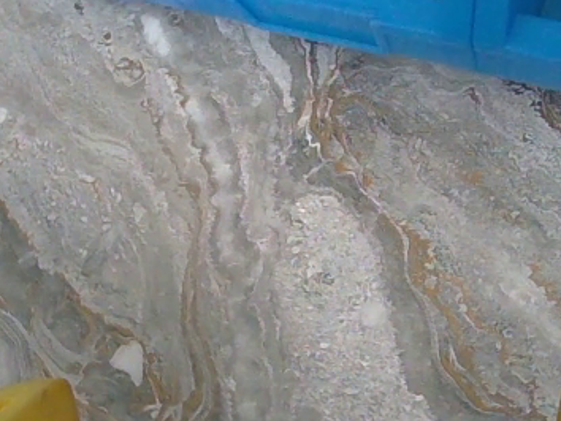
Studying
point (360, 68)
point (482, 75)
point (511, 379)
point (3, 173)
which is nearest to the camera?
point (511, 379)

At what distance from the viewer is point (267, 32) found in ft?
1.065

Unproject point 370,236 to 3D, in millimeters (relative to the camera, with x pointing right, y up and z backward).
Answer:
(41, -12, -283)

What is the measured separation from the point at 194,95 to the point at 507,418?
219 mm

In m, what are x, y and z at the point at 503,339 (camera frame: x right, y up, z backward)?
(0.092, -0.053, -0.253)

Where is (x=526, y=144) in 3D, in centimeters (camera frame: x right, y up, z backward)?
(10.8, 2.9, -26.3)

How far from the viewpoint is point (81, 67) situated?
0.370 metres

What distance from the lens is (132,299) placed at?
32.4 centimetres

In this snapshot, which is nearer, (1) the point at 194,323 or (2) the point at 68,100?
(1) the point at 194,323

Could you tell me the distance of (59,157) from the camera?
0.362 m

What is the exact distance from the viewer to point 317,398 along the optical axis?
0.278 meters

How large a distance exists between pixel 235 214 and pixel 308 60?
0.086 m

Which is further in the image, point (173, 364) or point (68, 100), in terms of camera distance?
point (68, 100)

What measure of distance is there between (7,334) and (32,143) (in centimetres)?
11.0

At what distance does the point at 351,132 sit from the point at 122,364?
0.534 feet

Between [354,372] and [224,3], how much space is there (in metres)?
0.179

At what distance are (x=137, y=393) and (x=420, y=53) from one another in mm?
211

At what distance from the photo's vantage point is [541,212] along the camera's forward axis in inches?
10.09

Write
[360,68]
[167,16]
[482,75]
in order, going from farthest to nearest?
[167,16]
[360,68]
[482,75]

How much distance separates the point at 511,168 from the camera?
264mm

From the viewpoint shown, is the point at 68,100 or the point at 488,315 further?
the point at 68,100

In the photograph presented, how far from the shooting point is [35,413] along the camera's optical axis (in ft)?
0.280

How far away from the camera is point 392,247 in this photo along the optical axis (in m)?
0.278
